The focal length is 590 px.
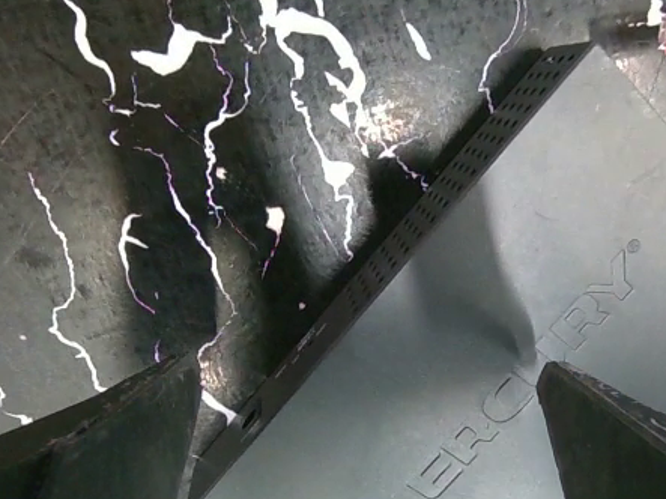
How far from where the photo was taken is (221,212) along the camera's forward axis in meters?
0.160

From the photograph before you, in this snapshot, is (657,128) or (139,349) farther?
(139,349)

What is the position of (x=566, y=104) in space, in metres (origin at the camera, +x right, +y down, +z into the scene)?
(0.054, -0.034, 0.135)

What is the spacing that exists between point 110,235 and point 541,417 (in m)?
0.127

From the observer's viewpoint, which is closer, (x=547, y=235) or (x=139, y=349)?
(x=547, y=235)

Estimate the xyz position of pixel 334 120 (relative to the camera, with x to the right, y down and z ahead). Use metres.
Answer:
(0.001, -0.033, 0.157)

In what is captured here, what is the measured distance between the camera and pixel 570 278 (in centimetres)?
14.7

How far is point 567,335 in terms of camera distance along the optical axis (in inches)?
5.94

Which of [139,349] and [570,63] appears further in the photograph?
[139,349]

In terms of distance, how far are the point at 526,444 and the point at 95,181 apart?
0.445ft

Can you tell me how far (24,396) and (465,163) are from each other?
0.137 metres

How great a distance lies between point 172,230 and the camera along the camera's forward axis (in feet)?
0.525

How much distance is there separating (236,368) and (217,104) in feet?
0.241

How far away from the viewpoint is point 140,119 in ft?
0.501

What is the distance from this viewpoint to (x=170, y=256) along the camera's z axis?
0.162 metres

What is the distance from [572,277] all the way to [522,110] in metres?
0.044

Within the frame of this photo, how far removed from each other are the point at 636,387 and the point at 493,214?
0.069 meters

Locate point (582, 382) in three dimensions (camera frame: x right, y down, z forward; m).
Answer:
(0.053, 0.028, 0.119)

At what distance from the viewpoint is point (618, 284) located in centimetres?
14.9

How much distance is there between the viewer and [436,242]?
0.461 ft

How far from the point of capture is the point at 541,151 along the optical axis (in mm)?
137
